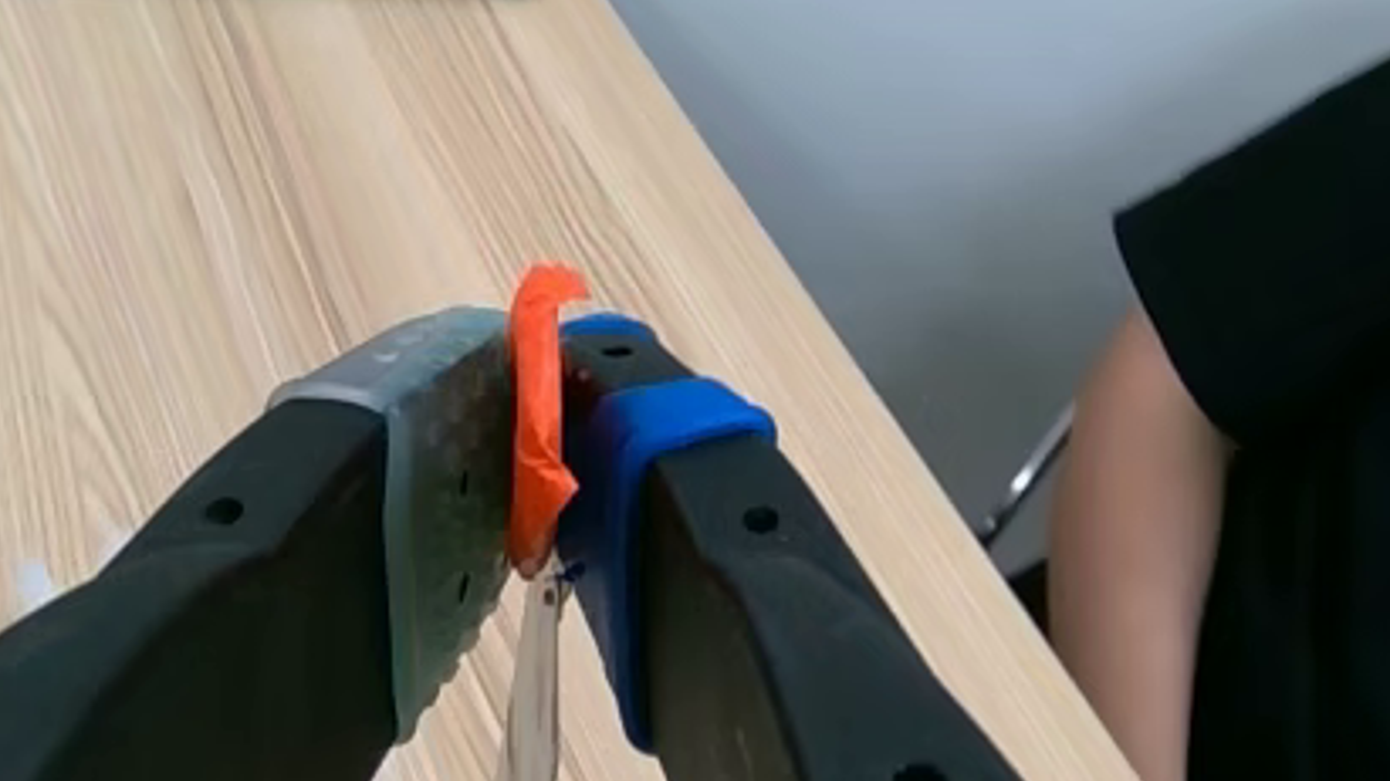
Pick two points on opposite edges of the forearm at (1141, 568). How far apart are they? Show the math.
Actual size ≈ 7.7 cm
Edges: (1052, 558), (1209, 577)
Size in pixels = √((1209 − 1052)² + (577 − 558)²) = 158 px
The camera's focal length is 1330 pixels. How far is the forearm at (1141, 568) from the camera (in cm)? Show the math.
Depth = focal length × actual size / size in pixels = 1330 × 7.7 / 158 = 64.8 cm
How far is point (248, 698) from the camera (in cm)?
8.2
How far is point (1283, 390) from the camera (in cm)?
63.1
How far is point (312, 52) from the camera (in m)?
0.63
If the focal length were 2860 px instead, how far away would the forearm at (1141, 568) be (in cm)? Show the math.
Depth = focal length × actual size / size in pixels = 2860 × 7.7 / 158 = 139.4 cm
